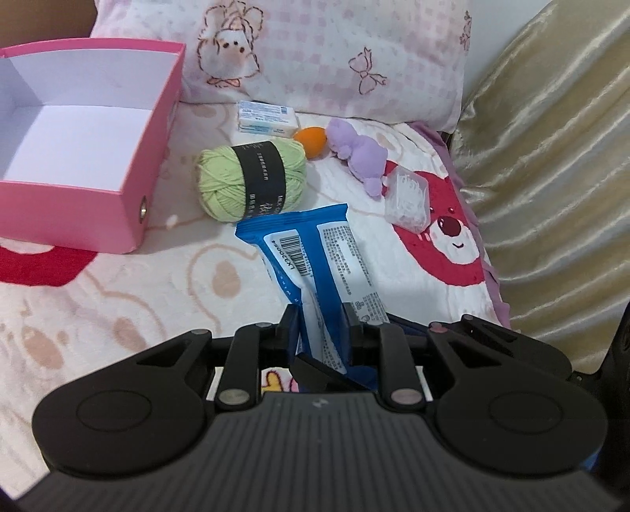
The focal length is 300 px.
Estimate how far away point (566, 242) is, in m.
0.498
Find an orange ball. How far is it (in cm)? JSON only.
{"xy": [310, 140], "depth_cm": 35.9}
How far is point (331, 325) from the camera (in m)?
0.153
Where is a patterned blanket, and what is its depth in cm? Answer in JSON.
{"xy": [138, 284], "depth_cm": 23.0}
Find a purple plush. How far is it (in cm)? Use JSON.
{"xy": [362, 157], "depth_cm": 37.4}
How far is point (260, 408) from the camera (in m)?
0.055
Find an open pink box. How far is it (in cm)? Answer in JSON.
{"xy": [78, 157], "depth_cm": 24.3}
